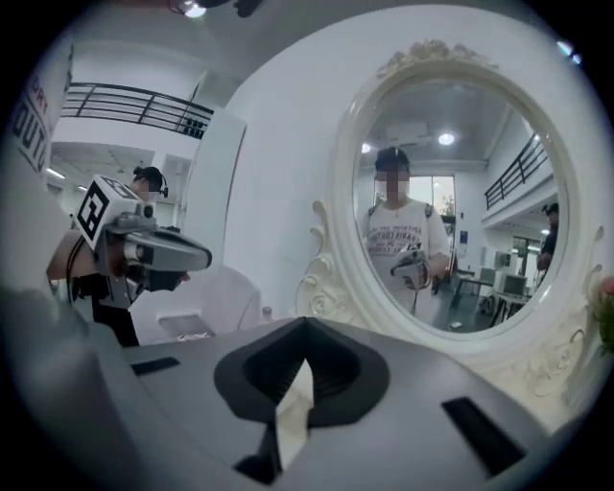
Does the spot at (251, 151) or the spot at (332, 250) sit farther from the camera?
Measured from the camera, the farther of the spot at (251, 151) and the spot at (332, 250) is the spot at (251, 151).
Does the spot at (389, 317) or the spot at (190, 320) sit farther from the camera?
Measured from the camera, the farther of the spot at (389, 317) and the spot at (190, 320) is the spot at (190, 320).
Does the spot at (262, 195) or the spot at (406, 139) sit farther from the camera?
Measured from the camera, the farther of the spot at (262, 195) and the spot at (406, 139) is the spot at (262, 195).
What depth would a depth sensor at the camera report for the spot at (219, 291)?
The camera sees the spot at (219, 291) at a depth of 72.0 cm.
What's the distance between the spot at (389, 317) and the spot at (190, 320)?
Between the spot at (389, 317) and the spot at (190, 320), the distance is 102.2 cm.
How far do you reckon the spot at (219, 291) is from the spot at (251, 151)?
The straight-line distance between the spot at (219, 291) and the spot at (251, 151) is 80.9 cm.
